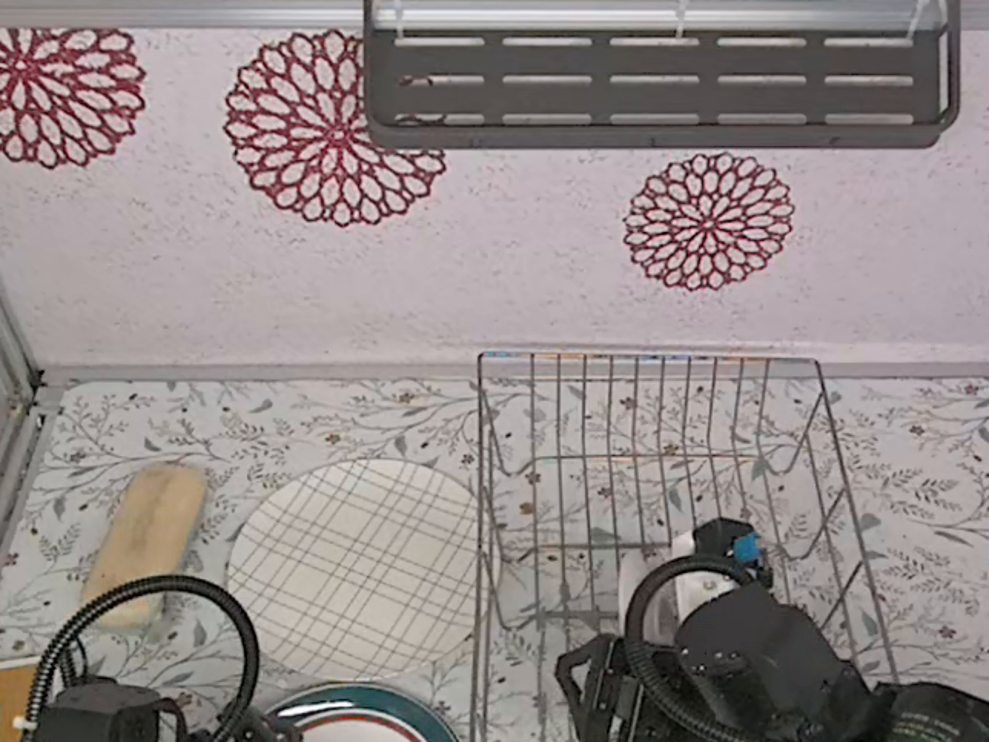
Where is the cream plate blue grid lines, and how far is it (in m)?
(349, 569), 1.073 m
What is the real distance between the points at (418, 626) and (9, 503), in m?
0.45
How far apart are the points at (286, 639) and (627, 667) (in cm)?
44.4
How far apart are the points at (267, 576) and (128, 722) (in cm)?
44.4
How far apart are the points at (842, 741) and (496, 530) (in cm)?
57.7
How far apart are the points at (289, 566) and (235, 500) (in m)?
0.10
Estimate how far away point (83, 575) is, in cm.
106.8
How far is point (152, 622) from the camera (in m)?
1.01
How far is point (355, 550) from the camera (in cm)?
108.7
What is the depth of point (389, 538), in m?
1.10
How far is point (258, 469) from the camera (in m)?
1.16
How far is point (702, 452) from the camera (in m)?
1.15
